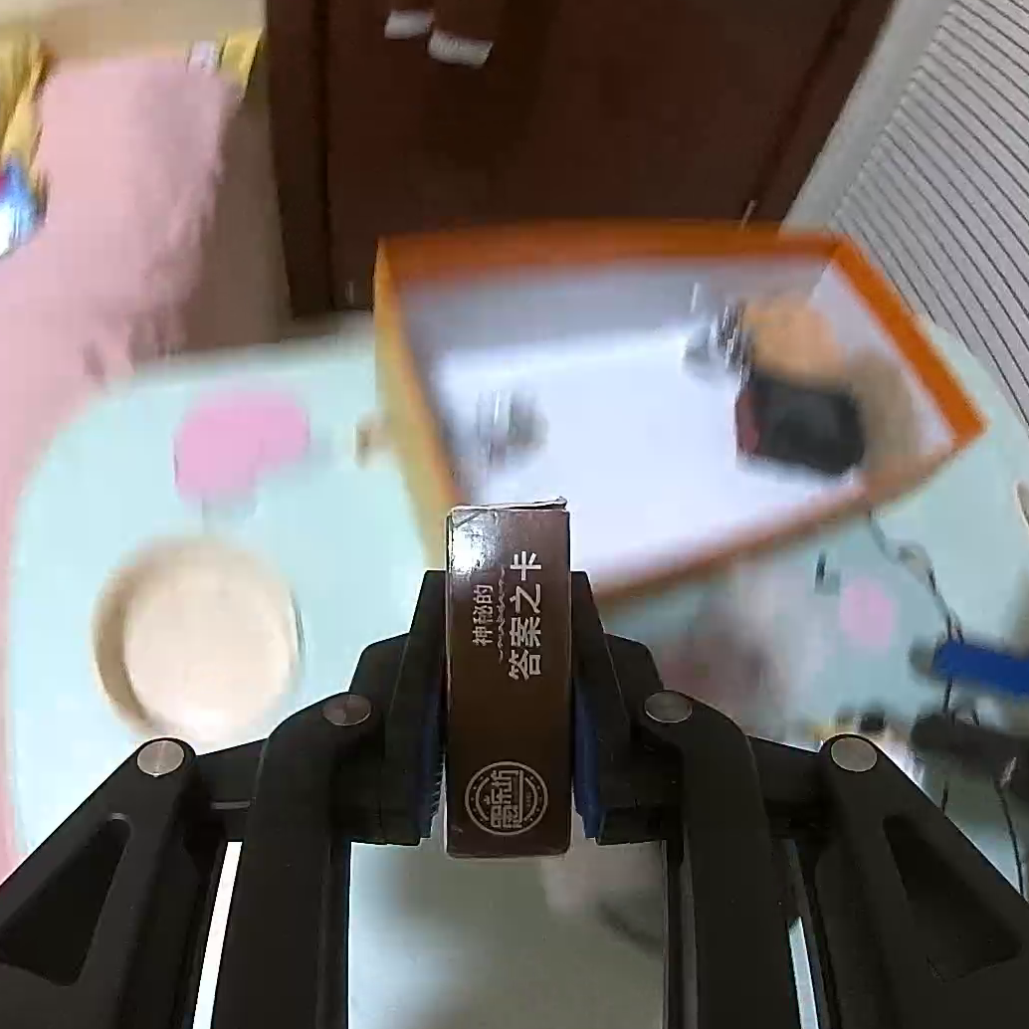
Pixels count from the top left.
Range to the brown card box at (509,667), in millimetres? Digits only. 83
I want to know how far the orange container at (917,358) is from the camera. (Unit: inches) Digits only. 9.7
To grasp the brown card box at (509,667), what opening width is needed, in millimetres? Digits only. 18
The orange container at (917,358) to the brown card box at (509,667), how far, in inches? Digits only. 10.7
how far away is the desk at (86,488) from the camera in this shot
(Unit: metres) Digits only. 0.210
